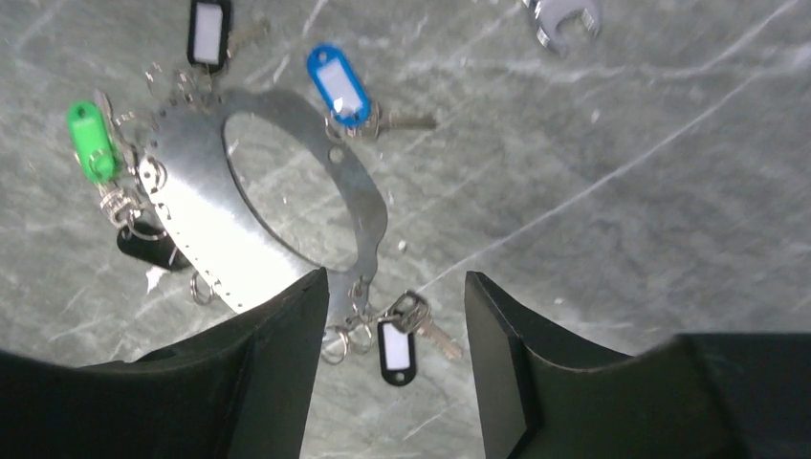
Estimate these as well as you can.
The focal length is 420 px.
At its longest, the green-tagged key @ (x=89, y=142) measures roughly 5 centimetres.
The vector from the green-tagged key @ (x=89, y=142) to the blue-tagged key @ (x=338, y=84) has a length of 16 centimetres.
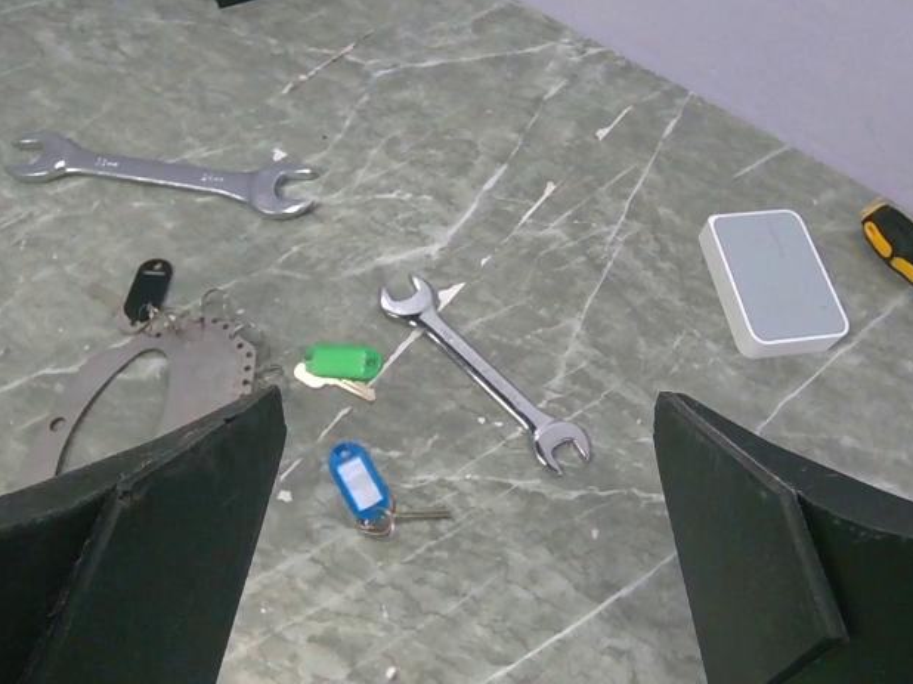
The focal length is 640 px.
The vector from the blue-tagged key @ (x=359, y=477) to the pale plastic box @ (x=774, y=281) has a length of 30 centimetres.
